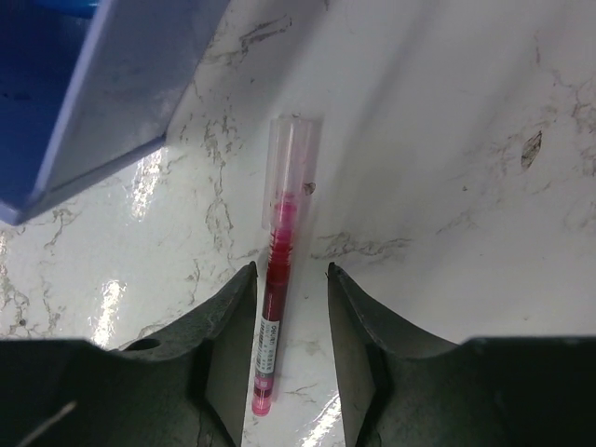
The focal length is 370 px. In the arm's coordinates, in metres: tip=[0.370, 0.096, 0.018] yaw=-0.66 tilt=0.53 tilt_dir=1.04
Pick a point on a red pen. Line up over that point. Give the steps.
Red pen: pixel (291, 139)
Where the gripper would land: (292, 271)
Gap right in the picture ≈ 0.000 m
Gap up in the picture ≈ 0.055 m
Picture right, in the arm's axes = (cos(yaw), sin(yaw)) = (cos(-0.66), sin(-0.66)) = (0.790, -0.613)
Picture up, in the arm's axes = (-sin(yaw), cos(yaw)) = (0.613, 0.790)
Move = gap right · picture right + gap up · picture up = 0.000 · (0.790, -0.613) + 0.055 · (0.613, 0.790) = (0.034, 0.043) m
Goal = tip + move = (0.370, 0.096) + (0.034, 0.043) = (0.404, 0.139) m
Length of the move = √(0.034² + 0.043²) = 0.055 m
Already lined up (within 0.02 m)? 0.055 ≥ 0.02, so no
